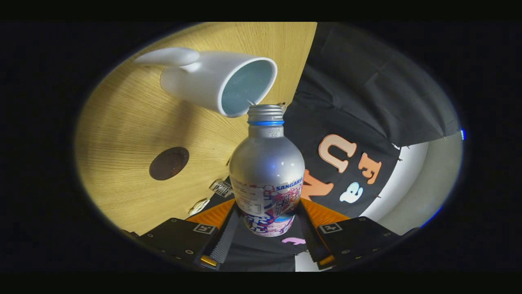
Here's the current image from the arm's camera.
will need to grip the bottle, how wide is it About 6.2 cm.
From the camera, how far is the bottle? About 9.3 cm from the camera.
